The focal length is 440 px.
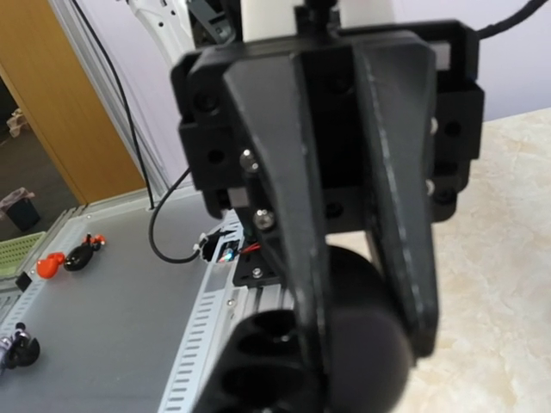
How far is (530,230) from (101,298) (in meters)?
0.563

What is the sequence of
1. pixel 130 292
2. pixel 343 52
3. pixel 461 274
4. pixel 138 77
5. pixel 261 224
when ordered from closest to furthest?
pixel 343 52 → pixel 261 224 → pixel 461 274 → pixel 130 292 → pixel 138 77

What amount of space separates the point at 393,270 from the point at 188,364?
411mm

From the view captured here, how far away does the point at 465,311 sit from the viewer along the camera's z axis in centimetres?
37.8

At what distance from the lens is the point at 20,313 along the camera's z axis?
653mm

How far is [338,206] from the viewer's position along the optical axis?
143 mm

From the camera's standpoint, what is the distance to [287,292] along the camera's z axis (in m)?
0.485

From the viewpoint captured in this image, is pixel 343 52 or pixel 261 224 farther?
pixel 261 224

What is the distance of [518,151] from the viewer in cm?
53.9

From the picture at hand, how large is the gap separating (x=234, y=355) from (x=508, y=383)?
12.43 inches

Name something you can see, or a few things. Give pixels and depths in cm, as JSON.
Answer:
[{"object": "lid", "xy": [369, 335], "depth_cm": 6.8}, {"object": "wells", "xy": [263, 362], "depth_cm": 7.6}]

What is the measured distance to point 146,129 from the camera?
77.6 cm

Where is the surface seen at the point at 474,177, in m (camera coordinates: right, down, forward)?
(0.260, -0.037, 0.531)

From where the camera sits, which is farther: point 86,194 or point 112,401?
point 86,194

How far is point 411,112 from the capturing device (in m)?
0.098

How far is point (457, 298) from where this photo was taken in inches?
15.48

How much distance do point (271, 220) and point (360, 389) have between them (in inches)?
3.06

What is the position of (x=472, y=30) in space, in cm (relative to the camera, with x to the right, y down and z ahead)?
(6.3, -5.6, 12.6)
